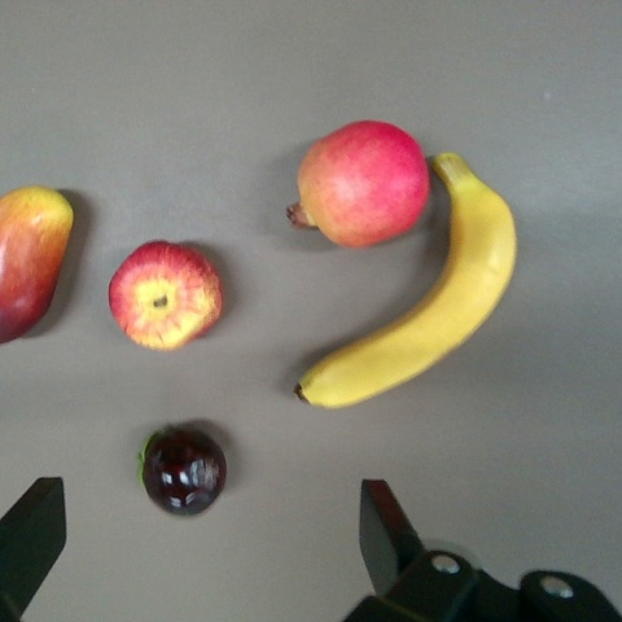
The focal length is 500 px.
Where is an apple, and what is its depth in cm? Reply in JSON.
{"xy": [166, 288], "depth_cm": 30.9}
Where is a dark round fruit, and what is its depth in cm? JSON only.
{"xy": [183, 460], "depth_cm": 34.1}
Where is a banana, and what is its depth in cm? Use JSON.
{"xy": [388, 357], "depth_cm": 32.7}
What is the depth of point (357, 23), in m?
0.331
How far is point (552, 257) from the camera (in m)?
0.341
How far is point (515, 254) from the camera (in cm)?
34.3
